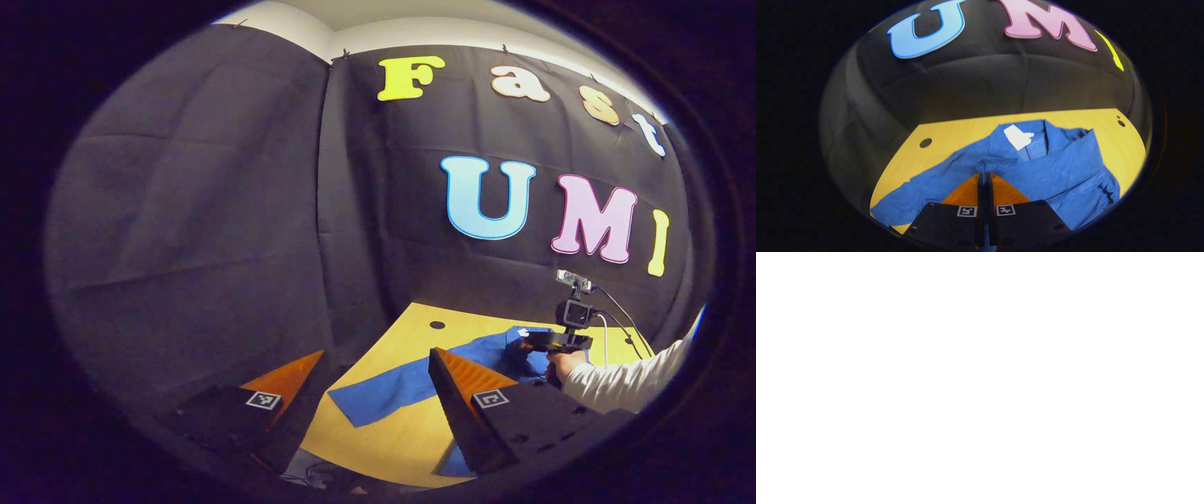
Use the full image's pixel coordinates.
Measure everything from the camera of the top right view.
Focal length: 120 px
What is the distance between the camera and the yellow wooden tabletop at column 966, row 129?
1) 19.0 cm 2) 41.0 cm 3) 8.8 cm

2

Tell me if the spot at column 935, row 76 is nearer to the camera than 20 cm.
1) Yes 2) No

2

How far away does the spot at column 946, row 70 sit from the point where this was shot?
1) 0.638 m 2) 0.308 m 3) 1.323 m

2

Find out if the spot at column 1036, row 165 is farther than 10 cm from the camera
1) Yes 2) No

1

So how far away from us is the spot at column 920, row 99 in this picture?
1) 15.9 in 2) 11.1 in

1

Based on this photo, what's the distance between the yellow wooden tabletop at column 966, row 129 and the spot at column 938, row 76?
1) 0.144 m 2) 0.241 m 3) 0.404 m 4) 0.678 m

2

